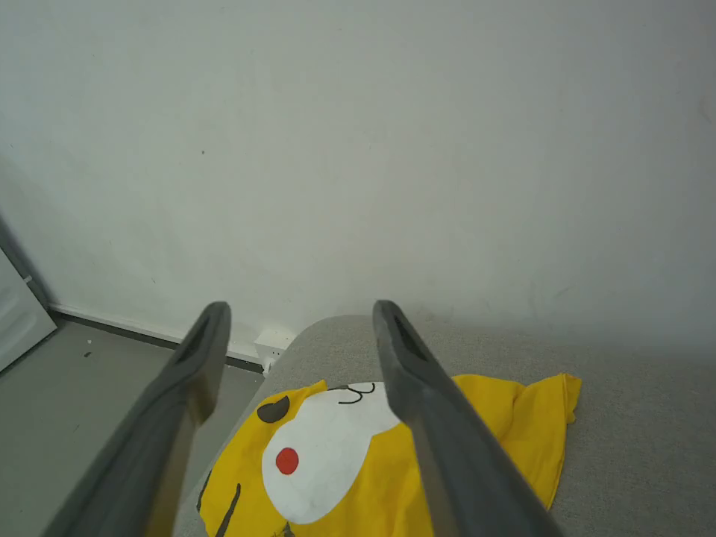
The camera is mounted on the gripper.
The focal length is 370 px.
[INFO] pixel (83, 248)–pixel (16, 54) distance (m): 0.493
[INFO] pixel (691, 74) distance to camera (m): 0.359
[INFO] pixel (525, 103) z distance from camera (m): 0.419
[INFO] pixel (309, 253) range from camera (m): 0.657
[INFO] real distance pixel (172, 433) to pixel (691, 74) (m): 0.498
